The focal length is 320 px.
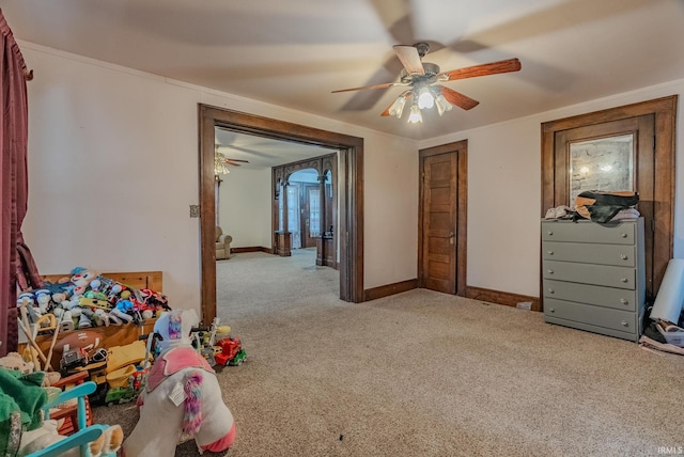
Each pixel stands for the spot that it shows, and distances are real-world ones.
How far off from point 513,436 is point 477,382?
1.74 feet

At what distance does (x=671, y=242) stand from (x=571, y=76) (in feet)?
6.07

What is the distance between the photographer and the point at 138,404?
1.82 m

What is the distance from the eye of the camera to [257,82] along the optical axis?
289 cm

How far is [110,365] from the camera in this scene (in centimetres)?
195

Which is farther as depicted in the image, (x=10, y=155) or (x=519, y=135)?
(x=519, y=135)

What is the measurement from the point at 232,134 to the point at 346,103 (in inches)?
102

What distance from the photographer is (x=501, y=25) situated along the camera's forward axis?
1999mm

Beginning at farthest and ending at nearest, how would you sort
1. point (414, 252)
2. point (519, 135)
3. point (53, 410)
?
1. point (414, 252)
2. point (519, 135)
3. point (53, 410)

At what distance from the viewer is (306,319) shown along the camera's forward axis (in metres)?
3.54

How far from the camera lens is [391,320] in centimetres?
351

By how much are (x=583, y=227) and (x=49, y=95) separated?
15.0 ft

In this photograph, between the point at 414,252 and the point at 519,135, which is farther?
the point at 414,252

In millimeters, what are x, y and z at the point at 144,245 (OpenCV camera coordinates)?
(-1658, 139, 2707)

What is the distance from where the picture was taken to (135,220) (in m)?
2.66

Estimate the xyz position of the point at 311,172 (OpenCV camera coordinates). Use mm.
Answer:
(-938, -1729, 9922)

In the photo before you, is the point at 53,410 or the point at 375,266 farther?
the point at 375,266

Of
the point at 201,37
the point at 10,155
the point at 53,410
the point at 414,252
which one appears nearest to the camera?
the point at 53,410

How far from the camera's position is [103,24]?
201 cm

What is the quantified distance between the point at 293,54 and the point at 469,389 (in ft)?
8.68

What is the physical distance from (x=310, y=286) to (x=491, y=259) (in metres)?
2.70

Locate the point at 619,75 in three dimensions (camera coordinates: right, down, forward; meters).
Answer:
(2.37, -1.31, 2.76)

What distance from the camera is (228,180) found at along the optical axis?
9195 millimetres
